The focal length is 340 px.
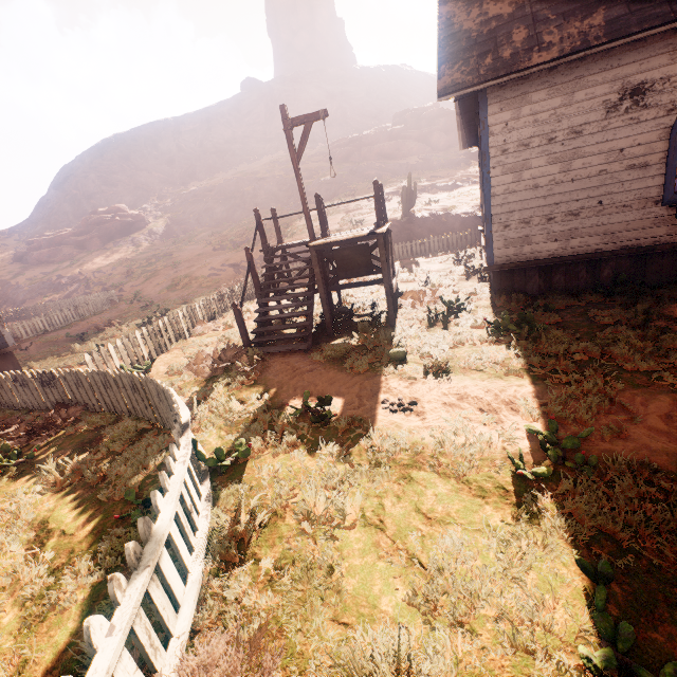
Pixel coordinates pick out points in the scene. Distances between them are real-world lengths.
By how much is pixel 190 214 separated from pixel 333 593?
170 feet

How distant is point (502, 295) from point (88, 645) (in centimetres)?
924

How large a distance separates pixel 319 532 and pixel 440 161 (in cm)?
4413

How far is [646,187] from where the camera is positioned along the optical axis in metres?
7.21

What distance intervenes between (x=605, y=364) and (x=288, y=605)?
5417 millimetres

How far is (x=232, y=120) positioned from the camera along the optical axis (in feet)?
206

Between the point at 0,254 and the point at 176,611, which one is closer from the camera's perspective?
the point at 176,611

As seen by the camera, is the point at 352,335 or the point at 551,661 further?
the point at 352,335

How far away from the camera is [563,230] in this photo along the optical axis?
8.00 m

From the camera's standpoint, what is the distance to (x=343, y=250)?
9.26 meters

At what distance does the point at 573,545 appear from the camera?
2.78 m

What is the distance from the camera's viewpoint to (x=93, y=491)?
15.6 feet

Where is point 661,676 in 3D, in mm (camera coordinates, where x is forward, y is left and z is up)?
(1898, -1812, -1895)

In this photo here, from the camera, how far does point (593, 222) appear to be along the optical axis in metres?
7.75

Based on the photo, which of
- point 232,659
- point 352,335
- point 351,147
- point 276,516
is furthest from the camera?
point 351,147

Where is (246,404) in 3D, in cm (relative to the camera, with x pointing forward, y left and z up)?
(614, 166, -120)

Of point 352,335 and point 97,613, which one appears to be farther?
point 352,335

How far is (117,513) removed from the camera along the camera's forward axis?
4.22 metres

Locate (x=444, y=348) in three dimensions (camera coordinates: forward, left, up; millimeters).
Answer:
(6695, -2103, -199)

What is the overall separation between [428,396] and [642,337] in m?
3.83

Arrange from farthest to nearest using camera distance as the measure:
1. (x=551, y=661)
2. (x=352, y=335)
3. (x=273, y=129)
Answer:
1. (x=273, y=129)
2. (x=352, y=335)
3. (x=551, y=661)

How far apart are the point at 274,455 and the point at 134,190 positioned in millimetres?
65526

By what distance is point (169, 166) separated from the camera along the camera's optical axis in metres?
59.3
